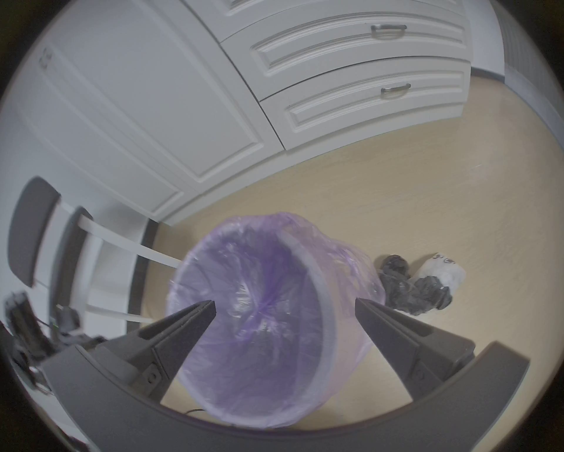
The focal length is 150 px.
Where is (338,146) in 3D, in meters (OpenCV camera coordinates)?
(0.207, -0.285, 0.493)

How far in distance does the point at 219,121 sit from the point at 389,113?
53.7 cm

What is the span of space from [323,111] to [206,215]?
2.064ft

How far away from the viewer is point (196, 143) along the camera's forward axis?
0.41m

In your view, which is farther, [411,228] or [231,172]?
[231,172]

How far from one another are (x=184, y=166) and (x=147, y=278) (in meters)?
0.73

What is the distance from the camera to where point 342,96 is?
33.1cm

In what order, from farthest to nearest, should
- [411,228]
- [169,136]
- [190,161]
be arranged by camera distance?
[190,161] > [169,136] > [411,228]

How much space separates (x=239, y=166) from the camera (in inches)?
20.33

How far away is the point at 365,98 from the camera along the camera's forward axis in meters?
0.33

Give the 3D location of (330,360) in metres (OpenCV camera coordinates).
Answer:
(0.035, 0.097, 0.086)

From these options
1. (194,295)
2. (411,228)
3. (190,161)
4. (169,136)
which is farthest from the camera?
(190,161)

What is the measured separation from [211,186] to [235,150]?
0.20 metres

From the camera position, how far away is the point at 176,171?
485 mm

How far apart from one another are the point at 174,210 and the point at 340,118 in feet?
2.65

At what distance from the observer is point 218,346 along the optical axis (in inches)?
7.28

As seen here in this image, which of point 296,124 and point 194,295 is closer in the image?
point 194,295

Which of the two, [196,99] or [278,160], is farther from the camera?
[278,160]

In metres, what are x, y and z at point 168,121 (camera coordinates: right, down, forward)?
(-0.333, -0.307, 0.328)

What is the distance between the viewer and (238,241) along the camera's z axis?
18.2cm

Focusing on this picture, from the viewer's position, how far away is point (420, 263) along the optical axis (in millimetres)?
256

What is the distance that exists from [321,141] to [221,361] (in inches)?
24.16

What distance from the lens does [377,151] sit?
1.385 feet
